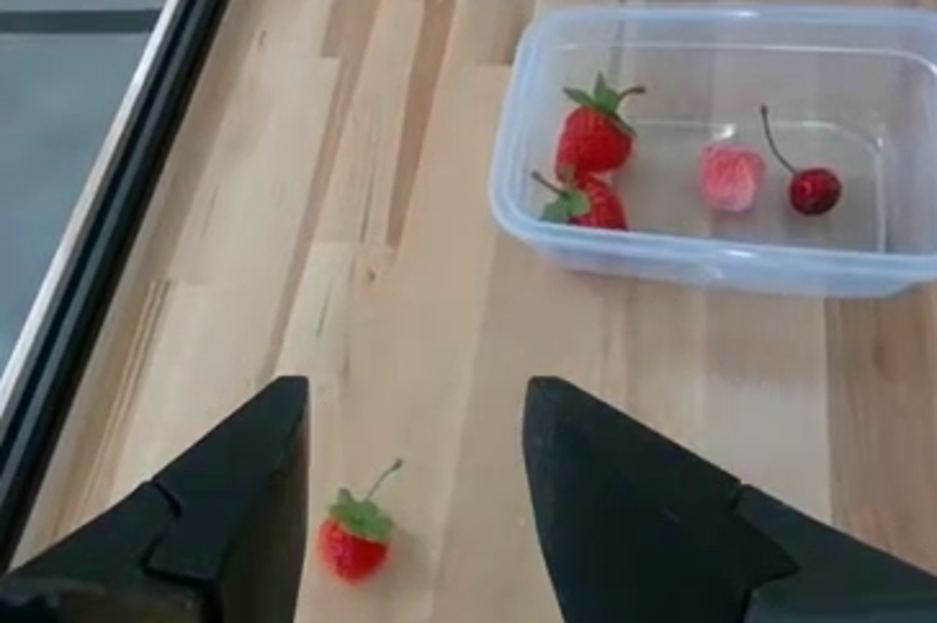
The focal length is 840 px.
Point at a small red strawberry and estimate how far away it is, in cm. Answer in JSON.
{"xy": [598, 137], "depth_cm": 36.6}
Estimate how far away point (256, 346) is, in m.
0.38
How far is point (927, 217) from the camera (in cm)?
31.7
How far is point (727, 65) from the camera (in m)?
0.37
